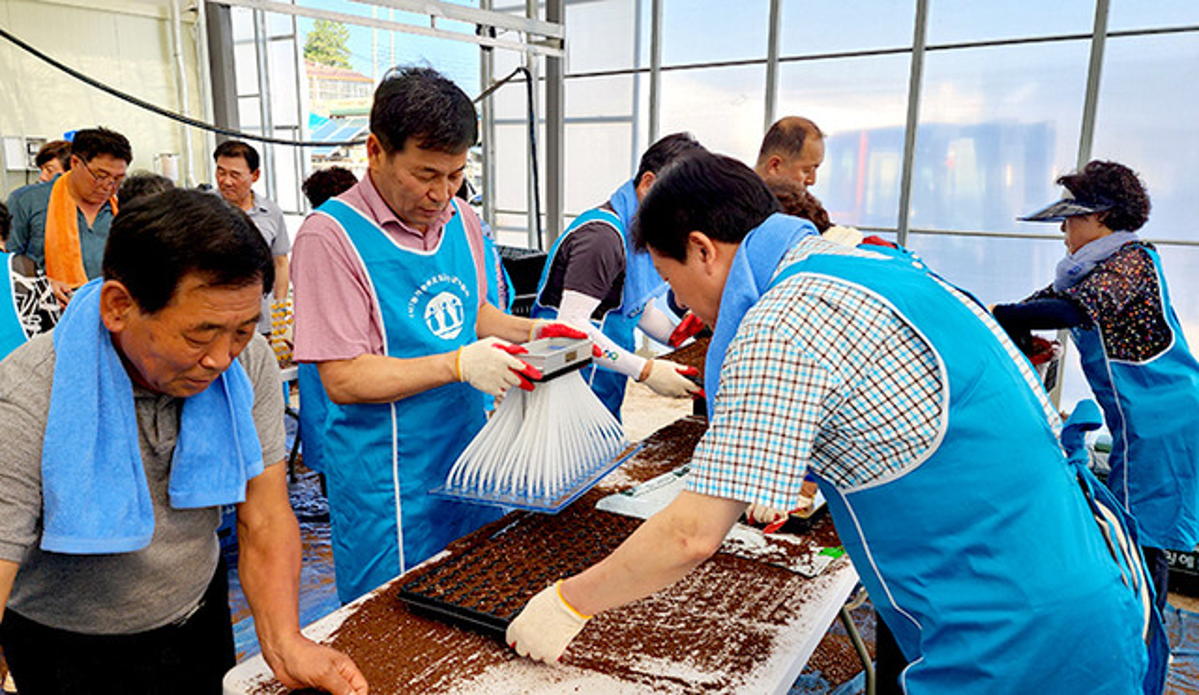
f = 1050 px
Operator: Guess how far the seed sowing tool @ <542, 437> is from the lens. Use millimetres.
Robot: 2106 millimetres
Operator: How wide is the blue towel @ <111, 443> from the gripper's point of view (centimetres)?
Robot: 35.4 centimetres
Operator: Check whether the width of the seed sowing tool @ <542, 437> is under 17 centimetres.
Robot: nope
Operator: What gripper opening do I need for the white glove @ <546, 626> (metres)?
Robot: 0.106 metres
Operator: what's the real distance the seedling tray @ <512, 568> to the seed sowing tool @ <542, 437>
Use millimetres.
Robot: 326 millimetres
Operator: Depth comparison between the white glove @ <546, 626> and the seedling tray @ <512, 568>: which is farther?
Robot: the seedling tray
